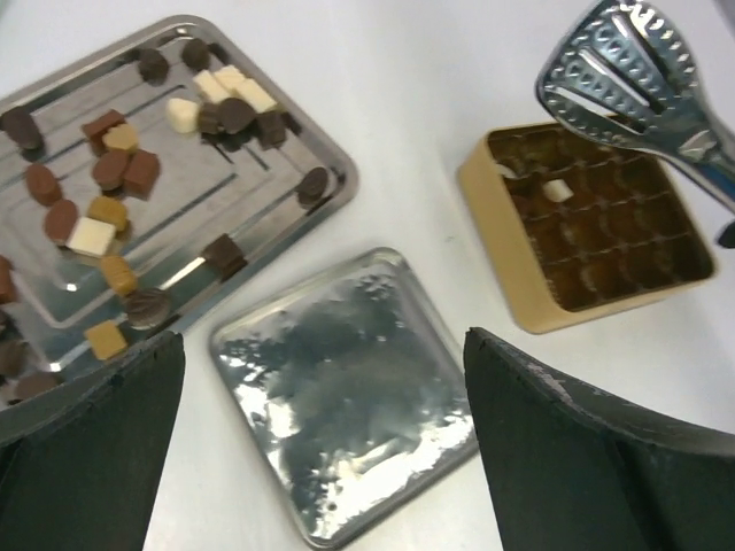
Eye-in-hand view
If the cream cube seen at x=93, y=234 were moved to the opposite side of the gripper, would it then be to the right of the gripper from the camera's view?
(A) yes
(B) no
(A)
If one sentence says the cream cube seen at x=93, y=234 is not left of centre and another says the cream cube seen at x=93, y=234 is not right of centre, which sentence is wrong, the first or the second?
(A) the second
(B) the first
(B)
